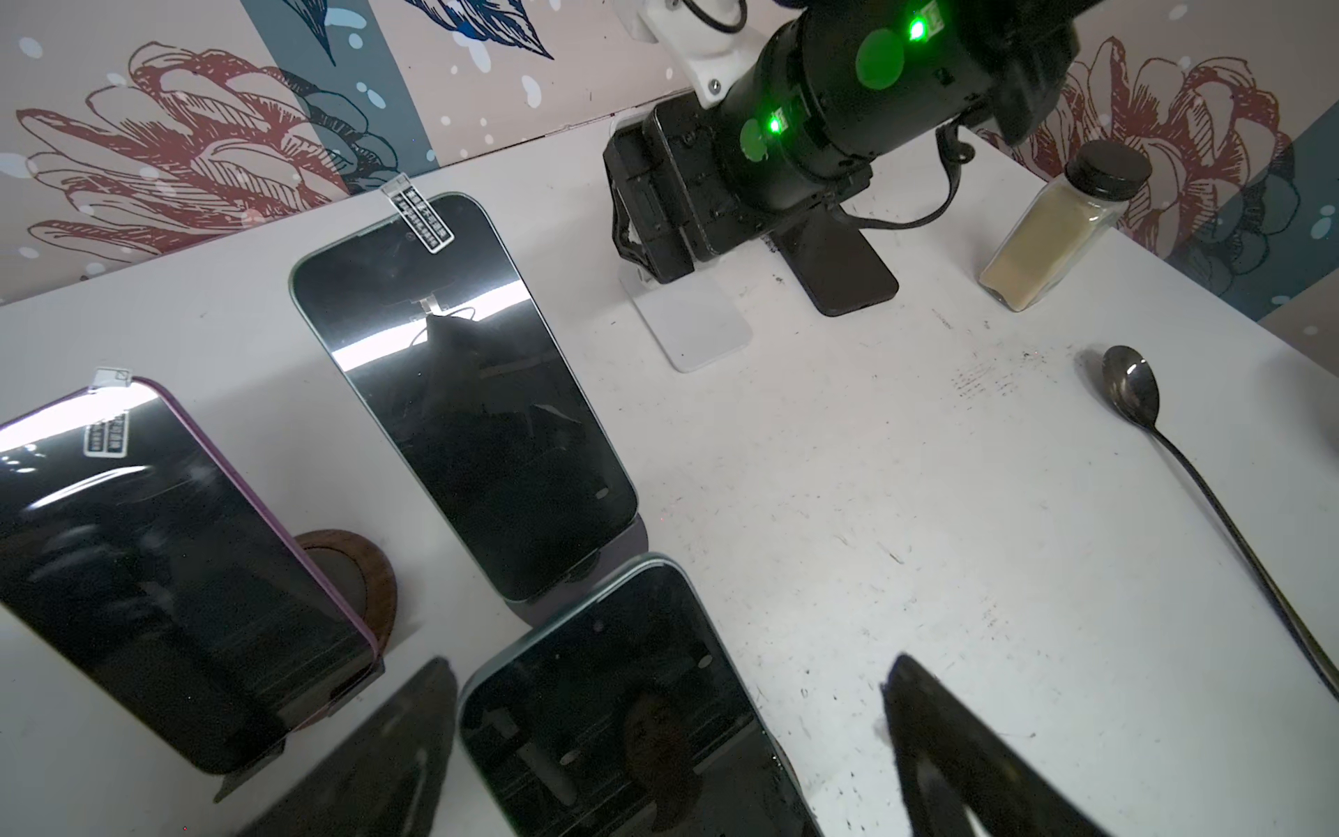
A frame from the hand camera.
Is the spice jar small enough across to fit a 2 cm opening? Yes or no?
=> No.
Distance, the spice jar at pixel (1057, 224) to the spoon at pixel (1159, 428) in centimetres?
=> 15.0 cm.
